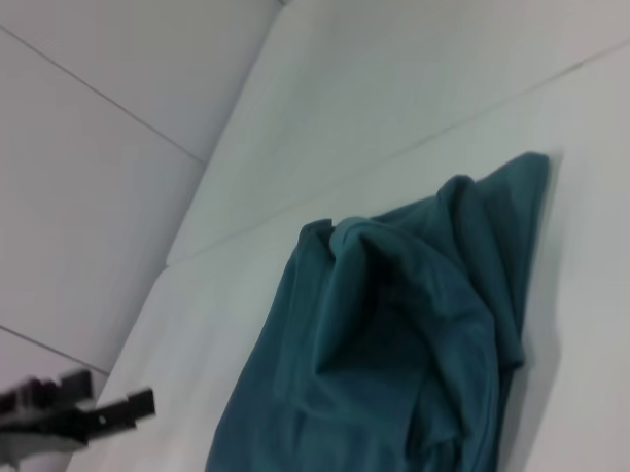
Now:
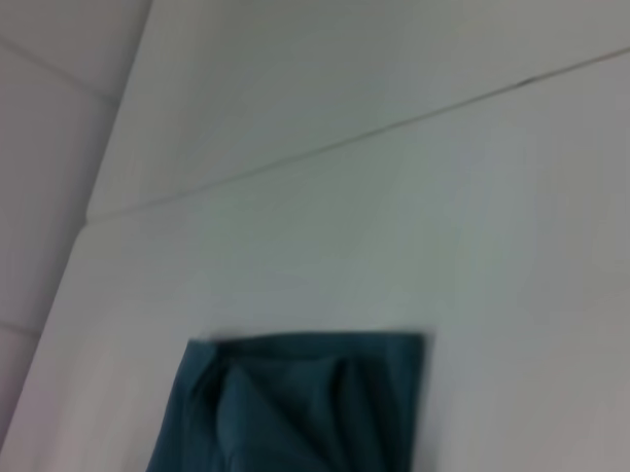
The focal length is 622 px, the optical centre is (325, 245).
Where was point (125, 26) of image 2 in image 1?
[218, 100]
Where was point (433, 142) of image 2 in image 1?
[477, 136]
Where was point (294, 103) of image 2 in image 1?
[354, 132]
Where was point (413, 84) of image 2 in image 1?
[461, 93]
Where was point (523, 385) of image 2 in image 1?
[554, 337]
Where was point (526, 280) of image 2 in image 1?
[561, 239]
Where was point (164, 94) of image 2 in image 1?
[244, 149]
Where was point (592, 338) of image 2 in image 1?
[626, 281]
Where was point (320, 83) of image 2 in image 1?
[378, 111]
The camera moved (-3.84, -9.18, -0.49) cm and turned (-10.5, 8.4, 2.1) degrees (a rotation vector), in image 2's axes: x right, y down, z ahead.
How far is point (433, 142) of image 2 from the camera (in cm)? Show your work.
In image 1: (477, 136)
Lens distortion: small
Corrected for the turn = (477, 136) rotated by (10.5, -8.4, -2.1) degrees = (382, 13)
Parallax in y = 13 - 142 = -129 px
Pixels from centre = 13 - 245 = -232 px
Depth = (focal length * move down - pixels from centre * move ahead) / parallax = (622 * (-9.18) - (-232) * (-0.49)) / (-129) = (-5709.96 - 113.68) / (-129) = -5823.64 / (-129) = 45.1 cm
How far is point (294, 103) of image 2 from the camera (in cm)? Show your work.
In image 1: (354, 132)
Lens distortion: small
Corrected for the turn = (354, 132) rotated by (10.5, -8.4, -2.1) degrees = (255, 8)
Parallax in y = 8 - 103 = -95 px
Pixels from centre = 8 - 245 = -237 px
Depth = (focal length * move down - pixels from centre * move ahead) / parallax = (622 * (-9.18) - (-237) * (-0.49)) / (-95) = (-5709.96 - 116.13) / (-95) = -5826.09 / (-95) = 61.3 cm
